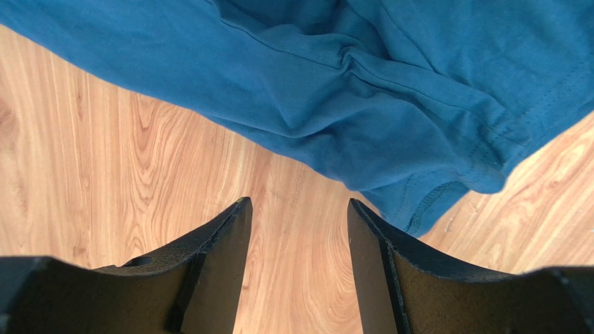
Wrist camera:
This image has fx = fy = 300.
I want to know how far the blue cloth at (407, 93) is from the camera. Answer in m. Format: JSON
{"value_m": 0.172}
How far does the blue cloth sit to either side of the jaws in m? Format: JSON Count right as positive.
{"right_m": 0.061}
